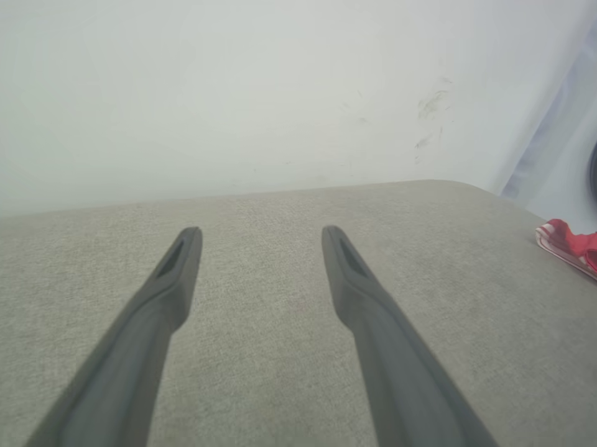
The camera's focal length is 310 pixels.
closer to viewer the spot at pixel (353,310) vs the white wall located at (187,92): the spot at pixel (353,310)
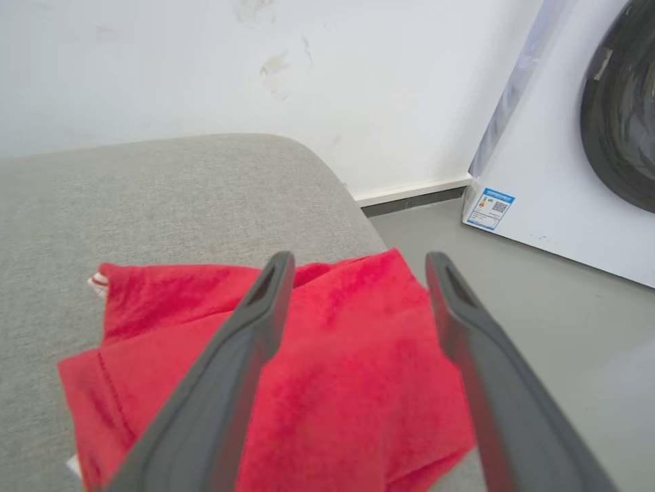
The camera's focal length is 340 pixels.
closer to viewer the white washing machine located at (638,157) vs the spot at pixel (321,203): the spot at pixel (321,203)
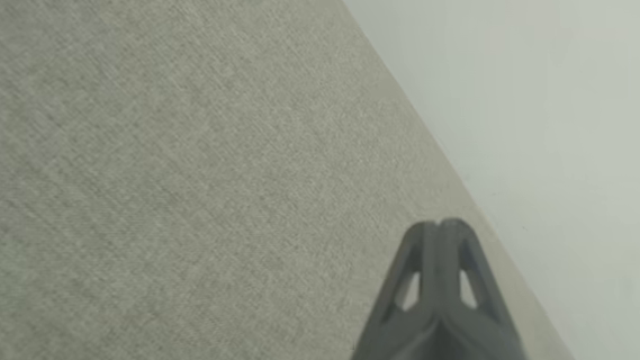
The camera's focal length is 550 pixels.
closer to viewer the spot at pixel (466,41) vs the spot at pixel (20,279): the spot at pixel (20,279)
